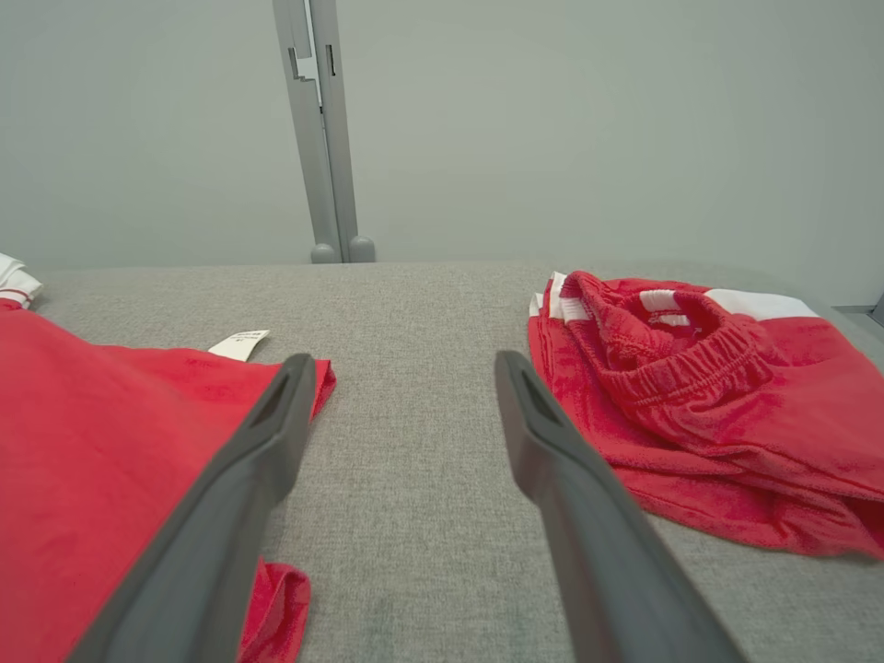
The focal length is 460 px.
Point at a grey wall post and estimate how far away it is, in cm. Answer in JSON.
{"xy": [314, 130], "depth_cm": 60.4}
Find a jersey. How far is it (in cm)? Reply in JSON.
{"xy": [40, 434], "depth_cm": 19.4}
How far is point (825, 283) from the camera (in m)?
0.731
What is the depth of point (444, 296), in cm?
33.2
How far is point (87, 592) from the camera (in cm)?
15.1
